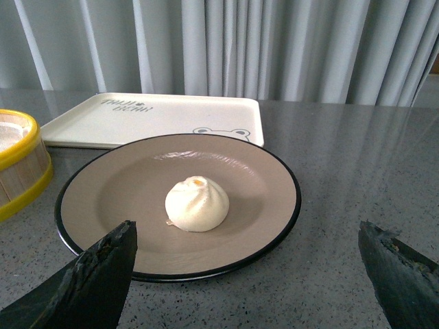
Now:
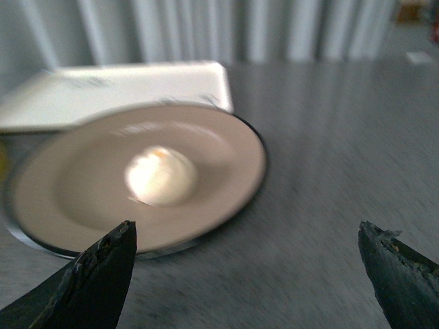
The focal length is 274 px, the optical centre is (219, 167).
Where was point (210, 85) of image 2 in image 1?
[245, 119]
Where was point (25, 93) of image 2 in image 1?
[75, 111]
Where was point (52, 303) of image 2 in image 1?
on the gripper
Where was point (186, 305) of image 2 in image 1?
out of view
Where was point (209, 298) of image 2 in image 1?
out of view
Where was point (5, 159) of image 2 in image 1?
[53, 170]
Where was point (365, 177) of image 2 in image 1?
[397, 226]
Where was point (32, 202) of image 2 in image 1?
[77, 213]
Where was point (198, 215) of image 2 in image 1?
[230, 245]
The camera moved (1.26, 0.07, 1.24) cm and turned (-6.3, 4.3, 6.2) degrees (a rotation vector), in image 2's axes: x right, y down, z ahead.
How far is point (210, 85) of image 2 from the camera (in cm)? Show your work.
Same point in image 1: (245, 119)
Lens distortion: small
Without the rotation = (245, 119) rotated by (6.3, -4.3, -6.2) degrees = (218, 86)
Disparity in x = 218 - 210 = 8 px, too small to triangulate
Depth ≈ 49.9 cm
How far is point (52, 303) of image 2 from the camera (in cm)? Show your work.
Same point in image 1: it moves with the camera, so can't triangulate
Depth ≈ 6.1 cm
